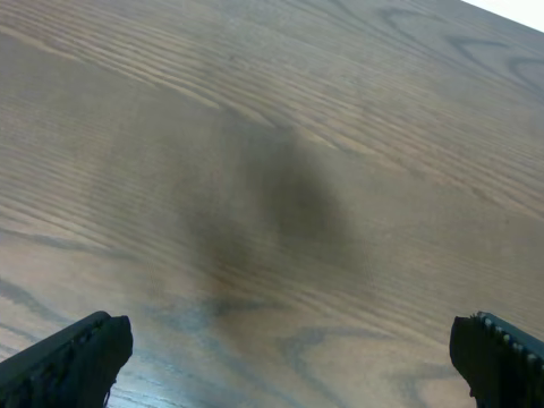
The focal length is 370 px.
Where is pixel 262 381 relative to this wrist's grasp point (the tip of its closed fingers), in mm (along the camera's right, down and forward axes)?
(-13, 115, 213)

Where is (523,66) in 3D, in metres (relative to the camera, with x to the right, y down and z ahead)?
(0.371, -0.204, 0.517)

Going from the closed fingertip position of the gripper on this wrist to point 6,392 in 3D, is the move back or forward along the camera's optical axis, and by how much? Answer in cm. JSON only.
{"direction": "back", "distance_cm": 3.5}

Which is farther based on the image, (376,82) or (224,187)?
(376,82)

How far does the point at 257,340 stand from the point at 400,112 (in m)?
0.314

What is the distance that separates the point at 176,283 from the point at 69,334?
0.259m

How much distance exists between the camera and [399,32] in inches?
19.80

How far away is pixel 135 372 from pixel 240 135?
243 mm

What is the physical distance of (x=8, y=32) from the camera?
0.407m

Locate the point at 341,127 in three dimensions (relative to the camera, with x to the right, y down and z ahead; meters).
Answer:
(0.081, -0.089, 0.424)

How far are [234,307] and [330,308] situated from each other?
89 mm

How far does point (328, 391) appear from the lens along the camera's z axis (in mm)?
312

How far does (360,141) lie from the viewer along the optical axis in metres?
0.420

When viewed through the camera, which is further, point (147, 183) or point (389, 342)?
point (147, 183)

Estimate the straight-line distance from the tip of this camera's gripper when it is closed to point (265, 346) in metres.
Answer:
0.242

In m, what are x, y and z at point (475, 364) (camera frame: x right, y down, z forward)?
(0.047, 0.037, 0.081)

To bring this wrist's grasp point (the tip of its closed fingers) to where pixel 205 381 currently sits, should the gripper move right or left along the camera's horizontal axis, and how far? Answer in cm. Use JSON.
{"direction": "left", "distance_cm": 5.9}

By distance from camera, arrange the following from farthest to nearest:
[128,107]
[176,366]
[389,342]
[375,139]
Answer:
1. [375,139]
2. [128,107]
3. [389,342]
4. [176,366]

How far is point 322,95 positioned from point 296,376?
0.306 meters

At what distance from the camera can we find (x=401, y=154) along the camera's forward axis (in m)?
0.421

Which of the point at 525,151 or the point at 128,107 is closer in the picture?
the point at 128,107

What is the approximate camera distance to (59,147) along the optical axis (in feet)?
1.193

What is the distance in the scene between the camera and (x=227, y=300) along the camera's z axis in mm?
330

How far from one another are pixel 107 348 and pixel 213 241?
0.265m

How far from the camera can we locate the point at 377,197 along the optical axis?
39.4cm

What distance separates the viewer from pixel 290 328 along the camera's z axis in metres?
0.328

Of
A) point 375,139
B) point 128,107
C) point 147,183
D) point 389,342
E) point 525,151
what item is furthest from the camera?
point 525,151
